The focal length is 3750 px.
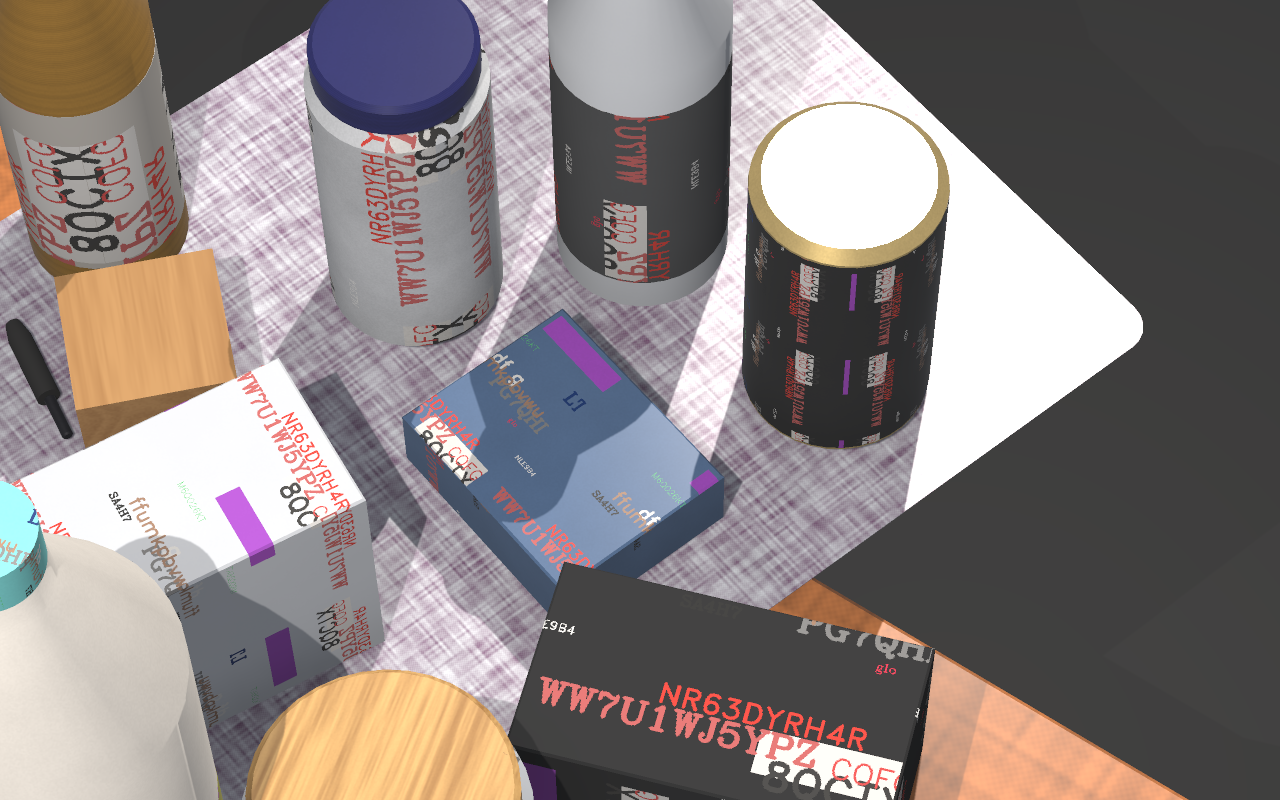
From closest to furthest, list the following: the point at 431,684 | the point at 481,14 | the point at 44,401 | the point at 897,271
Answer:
the point at 431,684, the point at 897,271, the point at 44,401, the point at 481,14

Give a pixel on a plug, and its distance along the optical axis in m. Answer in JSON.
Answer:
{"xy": [36, 373], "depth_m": 1.319}

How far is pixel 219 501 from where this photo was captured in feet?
3.902

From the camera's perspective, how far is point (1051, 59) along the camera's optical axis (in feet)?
7.363

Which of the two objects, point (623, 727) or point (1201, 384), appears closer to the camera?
point (623, 727)

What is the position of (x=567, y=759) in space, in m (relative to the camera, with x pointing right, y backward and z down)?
(-0.023, -1.166, 0.112)

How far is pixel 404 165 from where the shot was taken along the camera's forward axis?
123.3 centimetres

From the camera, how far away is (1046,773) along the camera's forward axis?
4.081 feet

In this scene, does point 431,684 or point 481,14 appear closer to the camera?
point 431,684

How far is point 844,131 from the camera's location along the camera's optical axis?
48.50 inches

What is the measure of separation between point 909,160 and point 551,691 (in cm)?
21.1

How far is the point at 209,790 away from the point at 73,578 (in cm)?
10.9

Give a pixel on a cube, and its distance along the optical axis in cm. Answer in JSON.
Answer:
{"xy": [142, 339], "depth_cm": 127.1}

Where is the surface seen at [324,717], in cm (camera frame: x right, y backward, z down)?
(-9.5, -112.9, 9.6)

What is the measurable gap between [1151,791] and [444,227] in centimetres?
30.3

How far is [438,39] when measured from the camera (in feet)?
4.025

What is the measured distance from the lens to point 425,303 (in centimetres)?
130.4

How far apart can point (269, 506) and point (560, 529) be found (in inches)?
4.58

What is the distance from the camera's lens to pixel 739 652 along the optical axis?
1185 mm
